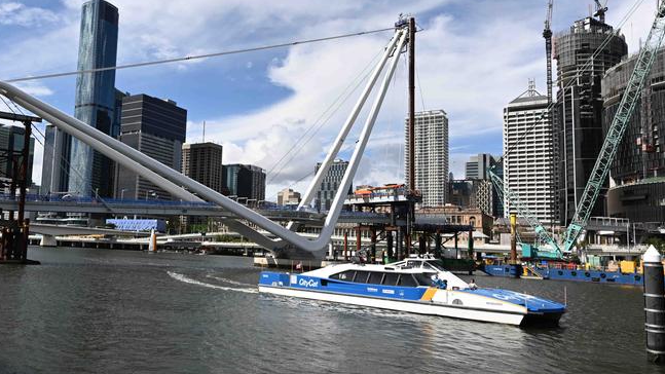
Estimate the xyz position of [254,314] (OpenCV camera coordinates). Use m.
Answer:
(-3.77, 6.03, 27.84)

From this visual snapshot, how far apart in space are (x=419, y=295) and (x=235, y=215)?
135 ft

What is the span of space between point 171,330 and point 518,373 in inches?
461

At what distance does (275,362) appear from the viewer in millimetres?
17445

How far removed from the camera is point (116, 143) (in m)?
59.3

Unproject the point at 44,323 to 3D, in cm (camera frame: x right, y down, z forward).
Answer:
(-1106, 529, 2141)

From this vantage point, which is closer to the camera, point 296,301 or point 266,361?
point 266,361

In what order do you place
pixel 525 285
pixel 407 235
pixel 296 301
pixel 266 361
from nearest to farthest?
pixel 266 361, pixel 296 301, pixel 525 285, pixel 407 235

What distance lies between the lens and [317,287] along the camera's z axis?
36660mm

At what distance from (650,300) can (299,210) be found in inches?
2315

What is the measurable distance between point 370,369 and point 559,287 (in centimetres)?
5173

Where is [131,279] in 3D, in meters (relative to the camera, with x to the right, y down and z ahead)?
(-16.42, 7.64, 46.45)

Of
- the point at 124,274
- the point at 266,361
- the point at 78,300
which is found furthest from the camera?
the point at 124,274

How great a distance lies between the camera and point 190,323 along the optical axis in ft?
78.4

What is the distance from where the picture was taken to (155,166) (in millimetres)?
59738

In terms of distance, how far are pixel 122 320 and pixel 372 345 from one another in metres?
10.2

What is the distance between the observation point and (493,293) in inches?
1193

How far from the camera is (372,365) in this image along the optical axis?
18.0m

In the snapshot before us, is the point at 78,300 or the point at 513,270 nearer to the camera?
the point at 78,300

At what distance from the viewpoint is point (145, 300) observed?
31641mm

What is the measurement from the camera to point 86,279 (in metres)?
43.8

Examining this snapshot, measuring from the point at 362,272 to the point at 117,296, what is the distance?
14193mm

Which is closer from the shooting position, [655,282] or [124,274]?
[655,282]
